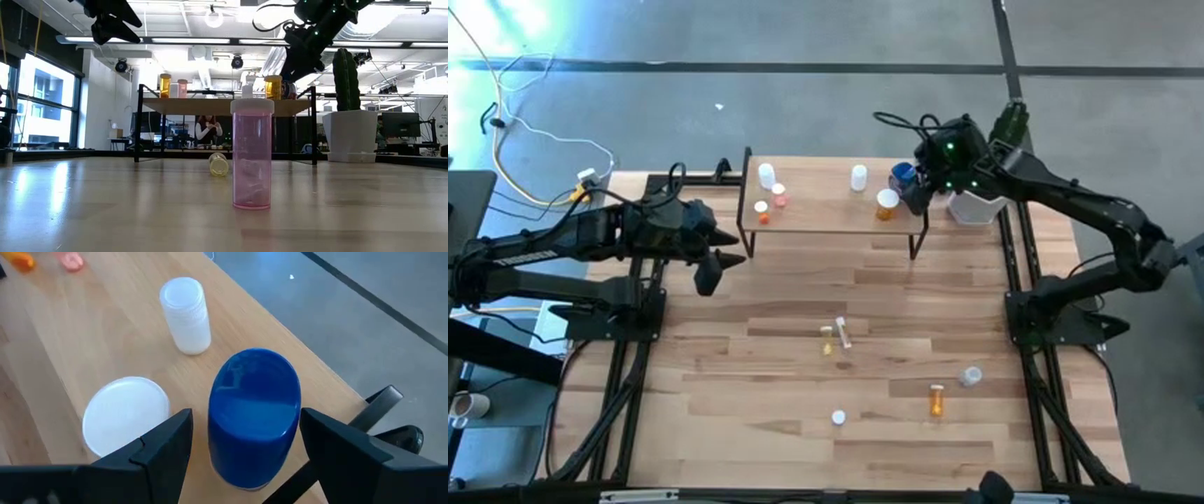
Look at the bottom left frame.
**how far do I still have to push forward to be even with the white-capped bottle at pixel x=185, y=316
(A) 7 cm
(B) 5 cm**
(A) 7 cm

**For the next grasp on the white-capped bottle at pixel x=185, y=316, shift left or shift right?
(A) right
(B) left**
(B) left

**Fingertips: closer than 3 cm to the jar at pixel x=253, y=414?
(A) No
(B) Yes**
(B) Yes

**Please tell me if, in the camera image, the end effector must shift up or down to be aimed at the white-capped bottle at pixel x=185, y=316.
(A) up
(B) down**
(A) up

